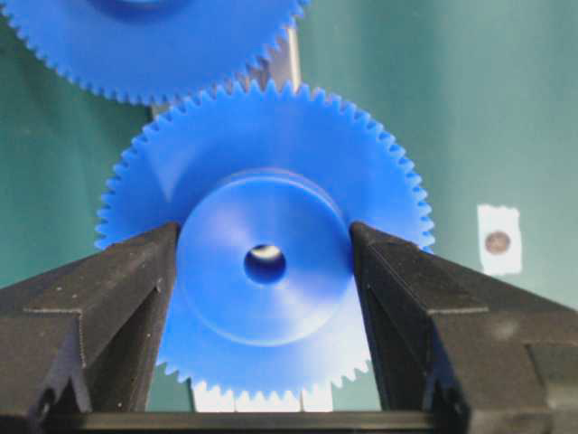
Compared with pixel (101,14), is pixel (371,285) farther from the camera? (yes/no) No.
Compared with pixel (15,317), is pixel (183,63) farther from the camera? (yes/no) Yes.
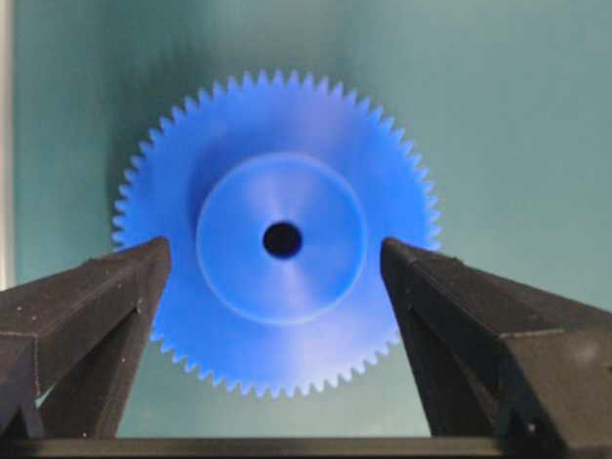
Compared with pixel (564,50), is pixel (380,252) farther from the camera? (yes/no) No.
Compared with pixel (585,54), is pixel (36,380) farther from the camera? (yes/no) No.
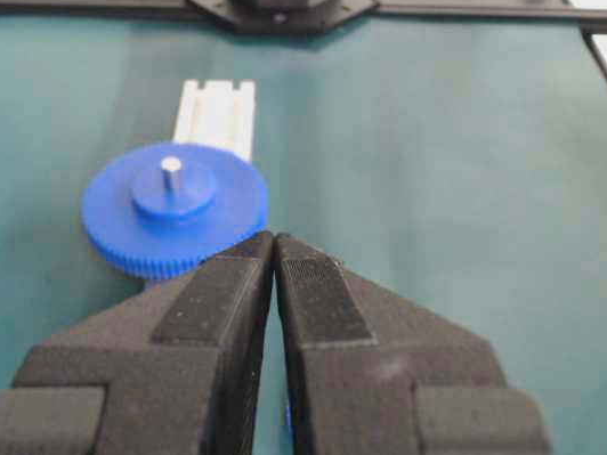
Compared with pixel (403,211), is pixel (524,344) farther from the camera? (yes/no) No.
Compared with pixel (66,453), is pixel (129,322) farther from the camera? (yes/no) Yes.
